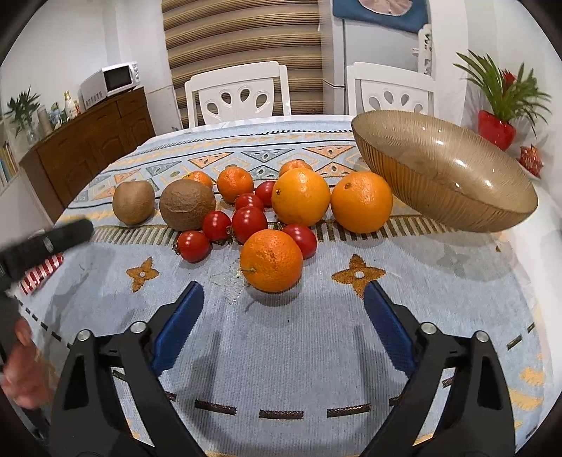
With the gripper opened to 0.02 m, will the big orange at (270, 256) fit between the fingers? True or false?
False
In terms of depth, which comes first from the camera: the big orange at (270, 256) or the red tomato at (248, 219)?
The big orange
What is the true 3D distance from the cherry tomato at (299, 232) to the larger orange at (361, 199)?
0.058 m
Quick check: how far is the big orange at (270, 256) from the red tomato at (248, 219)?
0.055 m
